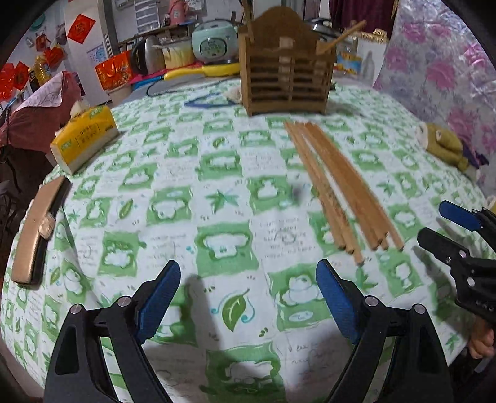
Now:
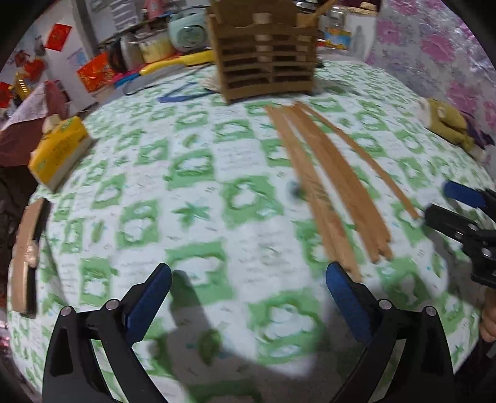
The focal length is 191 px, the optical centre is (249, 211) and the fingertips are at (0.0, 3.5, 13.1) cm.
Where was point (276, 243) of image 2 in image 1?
[293, 227]
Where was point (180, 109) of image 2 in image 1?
[206, 115]
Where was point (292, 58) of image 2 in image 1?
[309, 80]
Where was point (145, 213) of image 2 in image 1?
[178, 196]
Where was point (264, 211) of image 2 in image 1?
[283, 203]
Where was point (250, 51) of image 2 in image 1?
[274, 71]
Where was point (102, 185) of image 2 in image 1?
[131, 171]
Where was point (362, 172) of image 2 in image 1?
[364, 181]
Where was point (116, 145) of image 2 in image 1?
[144, 139]
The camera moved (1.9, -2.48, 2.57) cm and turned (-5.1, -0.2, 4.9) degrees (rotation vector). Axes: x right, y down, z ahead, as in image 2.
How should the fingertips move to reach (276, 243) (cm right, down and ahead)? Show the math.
In image 1: (293, 227)
Lens distortion: small
With the camera's turn undone = (293, 227) rotated by (5.1, 0.2, -4.9) degrees = (294, 206)
Disparity in y = 206 − 243 = -37 px
Pixels from centre = 206 − 211 = -5 px
Depth = (focal length × move down − pixels from centre × move ahead) ÷ disparity = (191 × (-2.48) − (-5) × 2.57) ÷ (-37) = (-473.68 − (-12.85)) ÷ (-37) = -460.83 ÷ (-37) = 12.5 cm
Right of the camera = (x − centre x) × depth ÷ focal length = (276 − 249) × 12.5 ÷ 191 = 1.8 cm
Down from the camera = (y − centre y) × depth ÷ focal length = (243 − 211) × 12.5 ÷ 191 = 2.1 cm
Offset = (right, down, depth) − fingertips = (1.8, 2.1, 12.5) − (0.0, 3.5, 13.1) = (1.8, -1.4, -0.6) cm
Between the fingers? maybe
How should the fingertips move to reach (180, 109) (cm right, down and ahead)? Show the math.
In image 1: (206, 115)
Lens distortion: too large to triangulate
Depth ≈ 24.0 cm
Right of the camera ≈ -10.2 cm
Down from the camera ≈ -15.0 cm
Offset = (right, down, depth) − fingertips = (-10.2, -15.0, 24.0) − (0.0, 3.5, 13.1) = (-10.2, -18.5, 10.9) cm
Between the fingers? no
